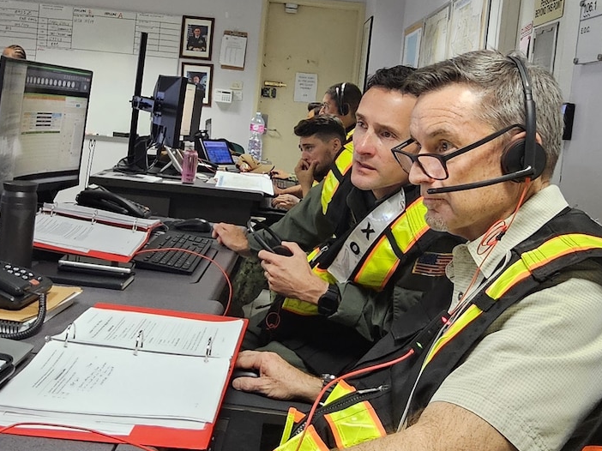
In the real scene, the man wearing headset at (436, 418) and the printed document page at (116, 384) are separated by 0.39 m, point to point.
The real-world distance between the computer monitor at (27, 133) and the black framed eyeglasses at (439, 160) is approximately 0.93 m.
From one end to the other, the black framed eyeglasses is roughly 0.16 m.
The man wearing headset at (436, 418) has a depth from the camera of 1.07 m.
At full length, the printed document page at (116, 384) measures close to 0.26 m.
